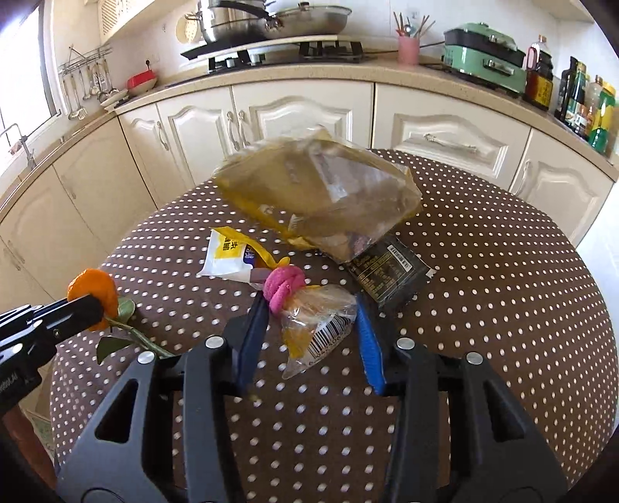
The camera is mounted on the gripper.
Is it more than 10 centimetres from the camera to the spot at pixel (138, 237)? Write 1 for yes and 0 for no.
1

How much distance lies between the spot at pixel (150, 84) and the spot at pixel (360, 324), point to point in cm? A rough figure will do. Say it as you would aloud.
one hundred ninety-three centimetres

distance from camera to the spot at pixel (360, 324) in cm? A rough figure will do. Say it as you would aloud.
ten centimetres

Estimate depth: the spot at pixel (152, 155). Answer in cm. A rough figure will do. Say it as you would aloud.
ninety-four centimetres

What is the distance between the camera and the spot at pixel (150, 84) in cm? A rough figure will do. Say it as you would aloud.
one hundred fifteen centimetres

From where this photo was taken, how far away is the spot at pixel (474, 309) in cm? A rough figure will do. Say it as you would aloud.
thirteen centimetres

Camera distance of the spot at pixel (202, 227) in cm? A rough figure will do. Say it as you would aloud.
twenty centimetres

